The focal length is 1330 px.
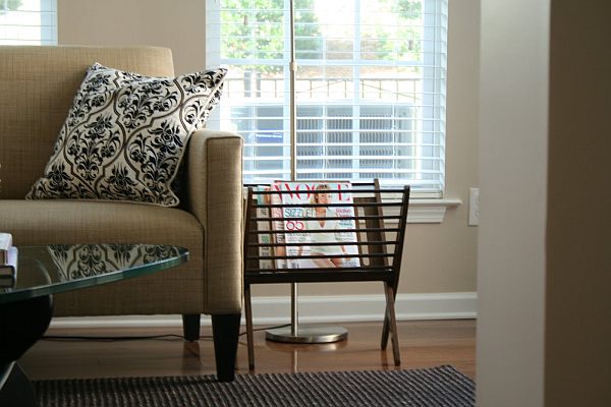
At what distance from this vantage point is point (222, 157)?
342cm

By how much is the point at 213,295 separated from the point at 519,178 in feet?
5.86

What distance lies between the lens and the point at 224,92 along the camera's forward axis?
16.2 feet

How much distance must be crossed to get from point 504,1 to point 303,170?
3.20m

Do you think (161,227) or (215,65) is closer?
(161,227)

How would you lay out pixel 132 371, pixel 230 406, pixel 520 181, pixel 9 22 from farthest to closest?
pixel 9 22 > pixel 132 371 > pixel 230 406 > pixel 520 181

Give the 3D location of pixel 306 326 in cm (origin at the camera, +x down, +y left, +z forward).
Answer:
(43, 0, 466)

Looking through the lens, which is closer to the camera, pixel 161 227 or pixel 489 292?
pixel 489 292

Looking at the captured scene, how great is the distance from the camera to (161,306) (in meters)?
3.36

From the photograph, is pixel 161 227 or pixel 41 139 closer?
pixel 161 227

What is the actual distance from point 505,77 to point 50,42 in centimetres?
326

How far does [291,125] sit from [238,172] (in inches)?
39.1

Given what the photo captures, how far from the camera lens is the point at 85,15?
4716 millimetres

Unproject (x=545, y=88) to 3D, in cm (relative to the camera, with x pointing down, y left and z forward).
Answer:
(-14, -29, 163)

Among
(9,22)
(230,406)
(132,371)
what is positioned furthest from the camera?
(9,22)

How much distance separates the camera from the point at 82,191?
3804 mm

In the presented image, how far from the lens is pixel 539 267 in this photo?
1.64 metres

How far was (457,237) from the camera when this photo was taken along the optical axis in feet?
16.4

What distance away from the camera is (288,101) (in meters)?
4.93

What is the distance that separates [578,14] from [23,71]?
2.87 m

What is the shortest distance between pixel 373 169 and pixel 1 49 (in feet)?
4.90

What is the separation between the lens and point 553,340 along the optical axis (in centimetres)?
162

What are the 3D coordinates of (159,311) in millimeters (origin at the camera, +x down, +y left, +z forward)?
(275, 371, 3370)
